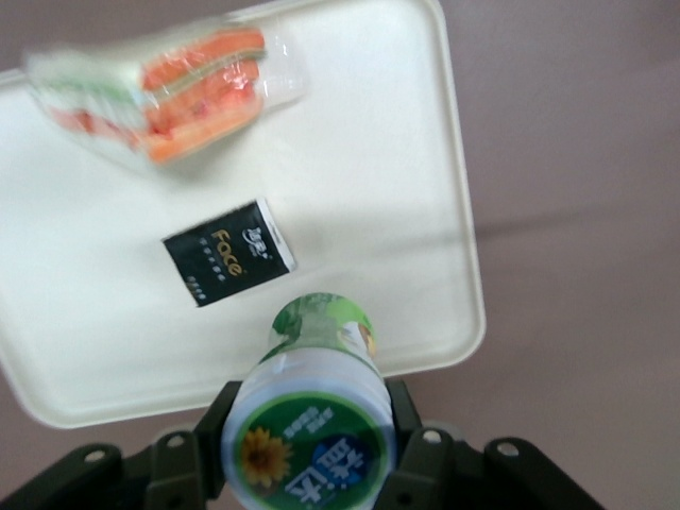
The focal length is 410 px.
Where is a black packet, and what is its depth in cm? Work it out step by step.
Pixel: (235, 252)
Edge pixels: (180, 275), (279, 233)
Span in pixels = sqrt((279 - 180)**2 + (275 - 233)**2) = 108 px
Real span ~ 7.4 cm
Depth = focal length * real span / span in pixels = 410 * 7.4 / 108 = 28.1 cm
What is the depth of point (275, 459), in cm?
12.2
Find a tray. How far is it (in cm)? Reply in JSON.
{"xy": [357, 167], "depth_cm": 28.4}
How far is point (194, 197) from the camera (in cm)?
29.3
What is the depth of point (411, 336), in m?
0.318
